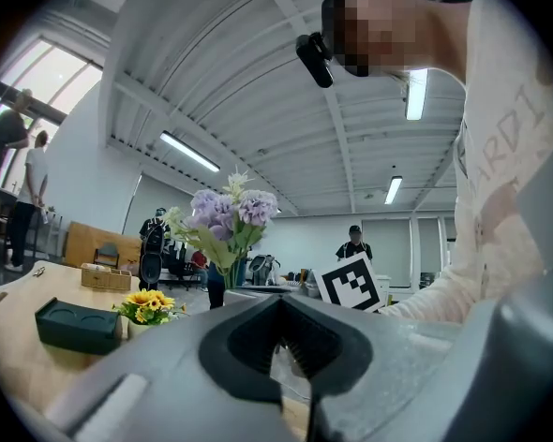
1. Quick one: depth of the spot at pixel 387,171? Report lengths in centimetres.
226.9 cm
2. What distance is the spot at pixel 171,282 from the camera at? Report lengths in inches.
111.9 in
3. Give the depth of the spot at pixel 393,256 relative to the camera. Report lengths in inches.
132.1 in
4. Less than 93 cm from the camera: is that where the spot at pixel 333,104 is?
no
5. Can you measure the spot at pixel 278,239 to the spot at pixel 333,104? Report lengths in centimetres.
417.8 cm
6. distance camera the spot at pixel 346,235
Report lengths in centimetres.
409.8 cm
